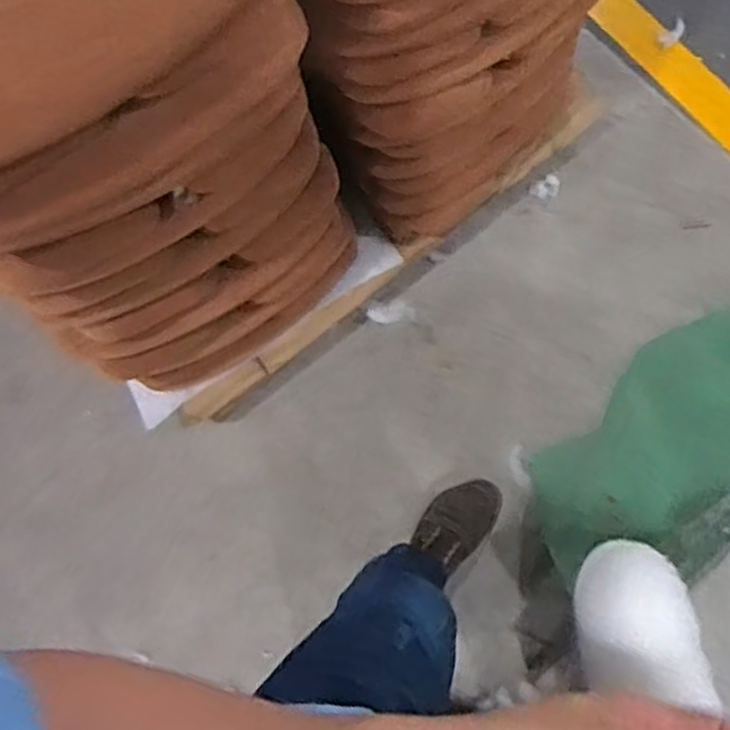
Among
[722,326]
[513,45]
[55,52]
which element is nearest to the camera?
[55,52]

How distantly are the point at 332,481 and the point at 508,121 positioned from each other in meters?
0.730

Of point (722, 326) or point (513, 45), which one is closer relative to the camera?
point (722, 326)

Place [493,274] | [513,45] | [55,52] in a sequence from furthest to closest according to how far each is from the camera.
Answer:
1. [493,274]
2. [513,45]
3. [55,52]

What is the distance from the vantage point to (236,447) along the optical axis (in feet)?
4.683

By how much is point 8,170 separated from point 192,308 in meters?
0.473

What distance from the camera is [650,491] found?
94.6 centimetres

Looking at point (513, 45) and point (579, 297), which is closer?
point (513, 45)

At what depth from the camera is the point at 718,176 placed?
4.657ft

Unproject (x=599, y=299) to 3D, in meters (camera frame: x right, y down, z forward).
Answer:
(0.455, -0.134, 1.378)

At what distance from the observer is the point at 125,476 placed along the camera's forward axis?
146.5 centimetres

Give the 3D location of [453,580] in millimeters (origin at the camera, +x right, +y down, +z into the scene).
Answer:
(156, 351, 1318)

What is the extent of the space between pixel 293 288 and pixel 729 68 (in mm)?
1142

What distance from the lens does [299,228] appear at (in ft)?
3.544

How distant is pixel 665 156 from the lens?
4.756ft

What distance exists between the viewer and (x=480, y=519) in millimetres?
1329

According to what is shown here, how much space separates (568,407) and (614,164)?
0.545 metres

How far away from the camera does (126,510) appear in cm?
144.4

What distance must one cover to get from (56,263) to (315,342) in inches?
23.92

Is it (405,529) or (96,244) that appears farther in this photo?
(405,529)

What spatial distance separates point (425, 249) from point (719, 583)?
3.114 ft

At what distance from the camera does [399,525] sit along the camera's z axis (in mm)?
1397

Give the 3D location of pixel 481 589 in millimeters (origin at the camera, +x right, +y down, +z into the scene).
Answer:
(213, 383, 1378)
